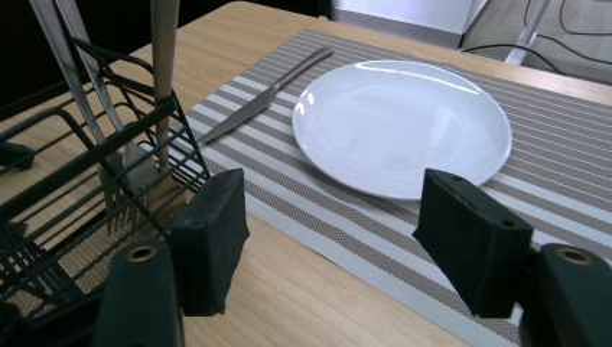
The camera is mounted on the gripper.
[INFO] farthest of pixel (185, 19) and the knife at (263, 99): Pixel (185, 19).
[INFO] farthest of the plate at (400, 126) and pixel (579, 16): Pixel (579, 16).
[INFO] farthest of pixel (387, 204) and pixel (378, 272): Pixel (387, 204).
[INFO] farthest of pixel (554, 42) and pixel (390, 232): Pixel (554, 42).
